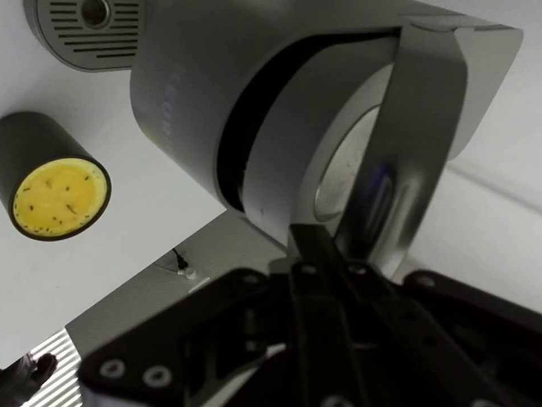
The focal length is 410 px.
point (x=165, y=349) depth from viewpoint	9.0 centimetres.
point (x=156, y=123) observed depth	26.3 centimetres.
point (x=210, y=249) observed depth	113.3 centimetres.
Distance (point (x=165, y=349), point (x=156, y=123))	19.9 centimetres.
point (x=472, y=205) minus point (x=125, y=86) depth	37.4 centimetres.
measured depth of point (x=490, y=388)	7.6 centimetres.
